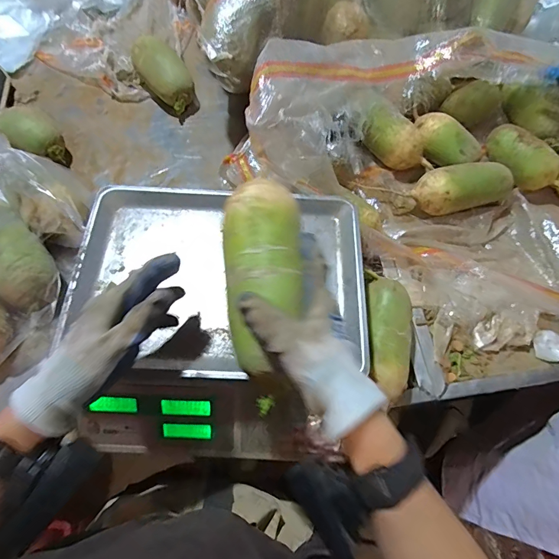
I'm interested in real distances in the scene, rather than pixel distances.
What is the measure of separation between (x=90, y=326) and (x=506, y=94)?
830 millimetres

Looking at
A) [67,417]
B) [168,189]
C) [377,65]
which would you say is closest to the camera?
[67,417]

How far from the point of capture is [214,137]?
0.720 meters

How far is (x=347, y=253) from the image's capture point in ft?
1.549

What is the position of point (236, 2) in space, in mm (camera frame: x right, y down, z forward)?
(-64, -414, 567)

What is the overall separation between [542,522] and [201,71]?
39.57 inches

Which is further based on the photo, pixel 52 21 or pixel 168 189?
pixel 52 21

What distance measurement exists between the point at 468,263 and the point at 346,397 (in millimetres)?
403

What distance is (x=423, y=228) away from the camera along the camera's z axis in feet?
1.988

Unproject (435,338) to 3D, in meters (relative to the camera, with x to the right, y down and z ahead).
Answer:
(0.225, 0.085, 0.546)

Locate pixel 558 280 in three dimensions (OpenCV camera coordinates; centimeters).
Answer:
(44.2, 0.1, 60.1)

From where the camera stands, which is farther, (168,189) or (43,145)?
(43,145)

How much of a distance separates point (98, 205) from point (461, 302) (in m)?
0.523

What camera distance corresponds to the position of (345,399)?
27.9 cm

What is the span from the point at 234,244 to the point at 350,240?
0.578ft

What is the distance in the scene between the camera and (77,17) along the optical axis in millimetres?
812

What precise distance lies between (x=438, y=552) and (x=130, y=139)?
74.0cm

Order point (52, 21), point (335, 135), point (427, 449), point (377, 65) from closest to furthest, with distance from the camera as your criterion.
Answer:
point (335, 135), point (377, 65), point (52, 21), point (427, 449)

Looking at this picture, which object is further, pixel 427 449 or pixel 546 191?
pixel 427 449

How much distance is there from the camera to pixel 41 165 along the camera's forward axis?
517mm

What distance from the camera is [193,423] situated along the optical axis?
1.437 ft

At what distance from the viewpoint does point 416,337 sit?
53.8 centimetres

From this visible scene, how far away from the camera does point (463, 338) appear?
1.823ft
